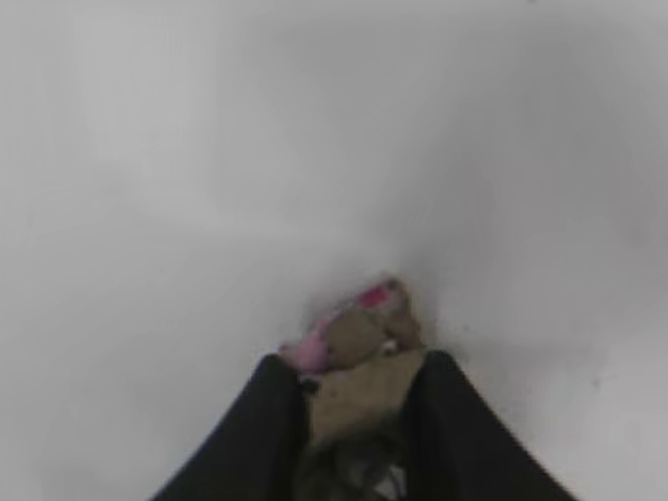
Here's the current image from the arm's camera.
The surface at x=13, y=273 lies at roughly 11.9 cm from the camera.
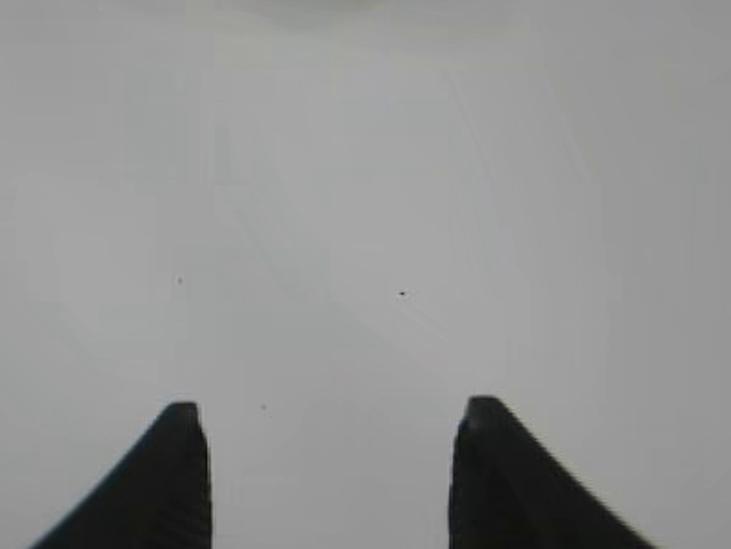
The surface at x=140, y=168 lies at roughly 41.5 cm from the camera.
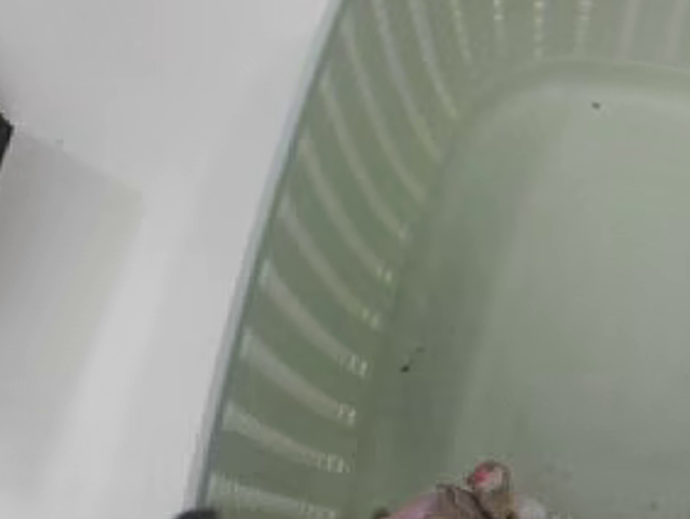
The surface at x=167, y=89 lies at roughly 29.5 cm from the camera.
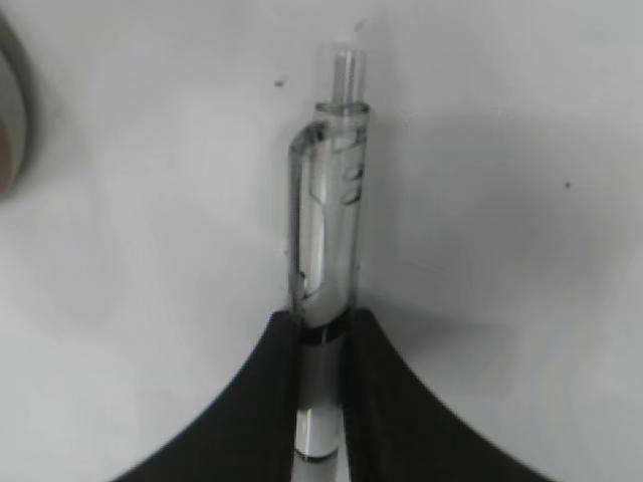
The surface at x=604, y=337 lies at roughly 11.4 cm from the camera.
